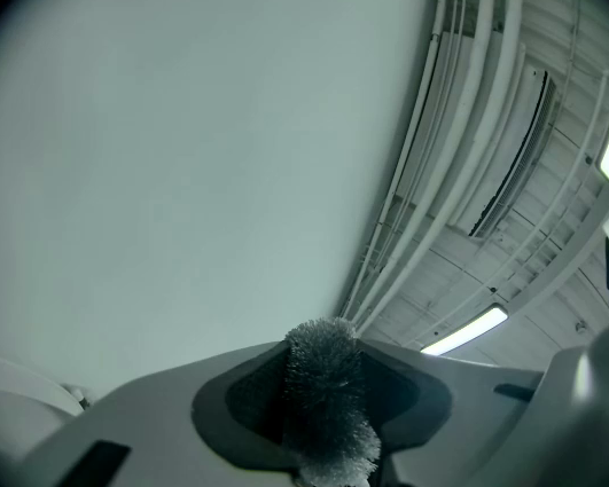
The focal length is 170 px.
Of the two, the spot at (188, 190) and the spot at (257, 290), the farther is the spot at (257, 290).
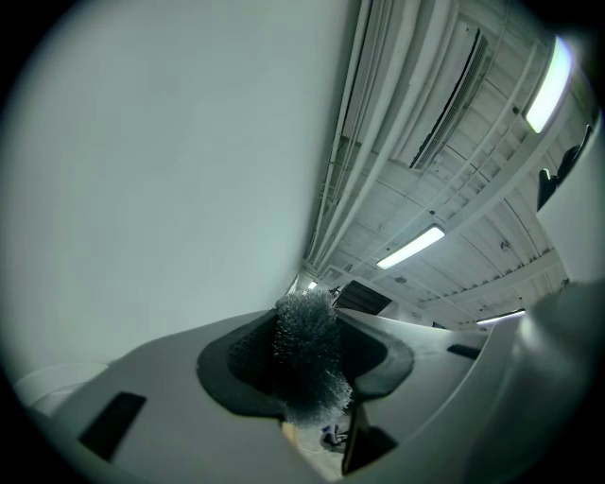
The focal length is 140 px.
Of the two, the spot at (300, 227) and the spot at (229, 235), the farther is the spot at (300, 227).
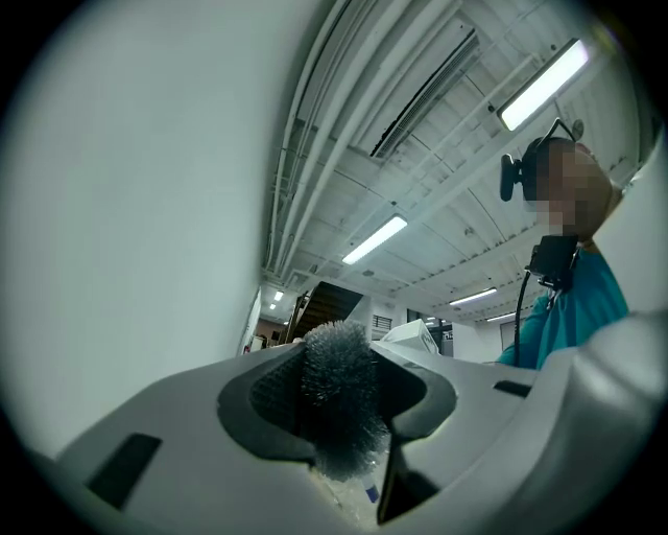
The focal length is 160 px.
Of the two, the spot at (312, 147) and the spot at (398, 265), the farther is the spot at (398, 265).
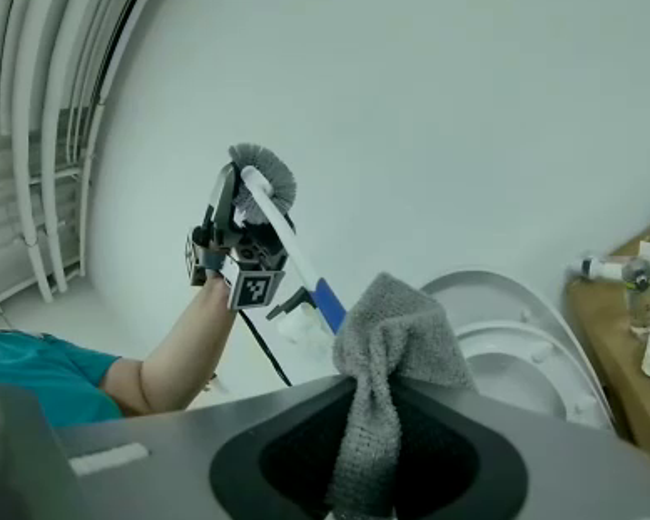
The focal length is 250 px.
Of the two, the spot at (527, 119) and the spot at (533, 390), the farther is the spot at (527, 119).
